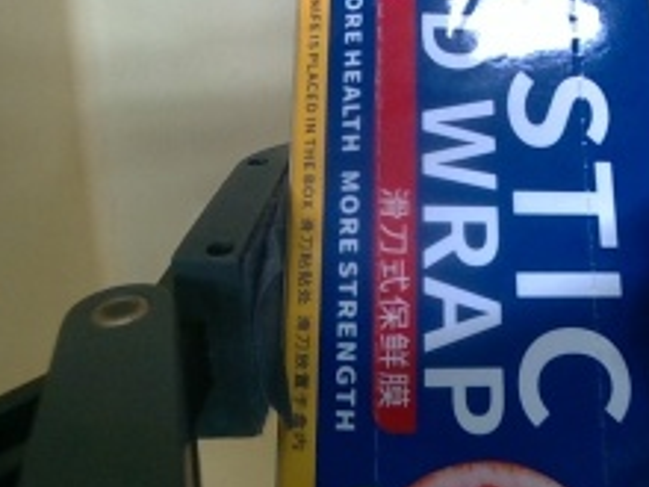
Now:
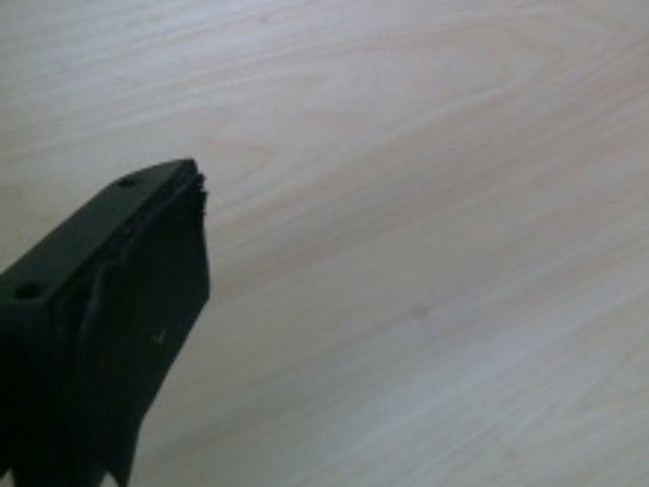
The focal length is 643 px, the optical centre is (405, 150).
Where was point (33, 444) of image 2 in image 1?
on the gripper
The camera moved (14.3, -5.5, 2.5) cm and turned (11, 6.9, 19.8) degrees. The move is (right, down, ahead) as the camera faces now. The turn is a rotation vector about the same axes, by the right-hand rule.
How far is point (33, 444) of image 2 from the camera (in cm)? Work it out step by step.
Match in image 1: it moves with the camera, so can't triangulate
Estimated depth ≈ 6.6 cm
